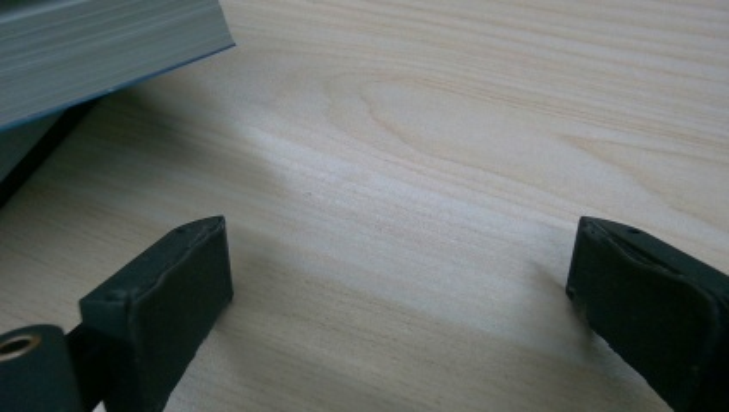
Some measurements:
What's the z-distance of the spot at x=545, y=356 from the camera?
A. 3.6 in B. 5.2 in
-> A
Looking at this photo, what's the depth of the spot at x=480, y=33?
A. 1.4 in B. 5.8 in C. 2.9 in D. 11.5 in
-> B
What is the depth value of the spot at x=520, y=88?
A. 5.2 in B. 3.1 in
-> A
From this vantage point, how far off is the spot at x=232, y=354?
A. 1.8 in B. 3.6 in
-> B
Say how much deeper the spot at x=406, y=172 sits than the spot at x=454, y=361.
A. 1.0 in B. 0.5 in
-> A
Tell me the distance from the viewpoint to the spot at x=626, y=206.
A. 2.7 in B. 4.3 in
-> B
